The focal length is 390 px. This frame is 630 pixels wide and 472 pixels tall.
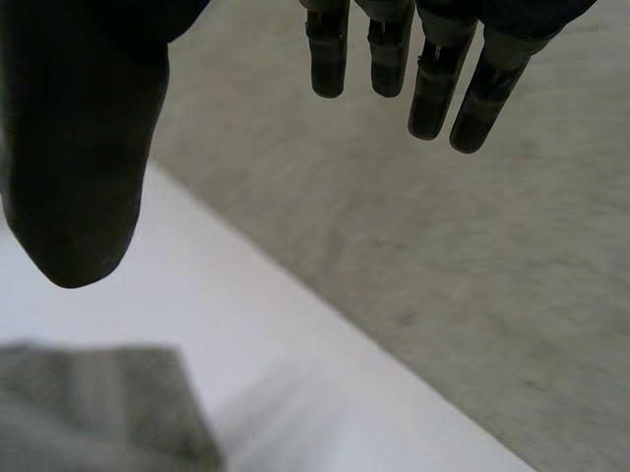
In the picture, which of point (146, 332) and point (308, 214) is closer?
point (146, 332)

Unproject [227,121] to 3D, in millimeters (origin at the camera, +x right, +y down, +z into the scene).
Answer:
(-172, -229, 795)

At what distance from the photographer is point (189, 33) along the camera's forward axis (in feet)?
2.713

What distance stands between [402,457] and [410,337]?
210 mm

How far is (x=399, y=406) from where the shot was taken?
1.861 feet

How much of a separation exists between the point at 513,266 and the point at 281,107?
0.492 metres

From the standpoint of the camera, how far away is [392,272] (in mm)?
669

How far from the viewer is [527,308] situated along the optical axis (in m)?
0.584

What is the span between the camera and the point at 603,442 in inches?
21.78

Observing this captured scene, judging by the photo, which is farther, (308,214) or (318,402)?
(308,214)

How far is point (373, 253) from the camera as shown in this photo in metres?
0.682

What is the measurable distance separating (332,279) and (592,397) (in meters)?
0.430

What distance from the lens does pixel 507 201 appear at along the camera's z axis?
1.924ft

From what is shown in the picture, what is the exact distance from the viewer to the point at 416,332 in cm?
65.8

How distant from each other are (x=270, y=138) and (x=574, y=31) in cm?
50.7

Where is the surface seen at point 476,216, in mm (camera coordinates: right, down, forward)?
(259, -25, 606)

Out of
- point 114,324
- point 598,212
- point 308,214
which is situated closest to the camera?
point 114,324

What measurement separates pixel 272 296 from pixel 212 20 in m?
0.587

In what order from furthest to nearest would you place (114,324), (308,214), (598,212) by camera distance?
(308,214) → (598,212) → (114,324)

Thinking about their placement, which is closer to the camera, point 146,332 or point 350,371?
point 146,332

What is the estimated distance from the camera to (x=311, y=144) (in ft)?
2.356

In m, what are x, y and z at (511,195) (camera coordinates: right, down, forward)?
(0.302, -0.057, 0.583)

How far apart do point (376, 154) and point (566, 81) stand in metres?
0.290
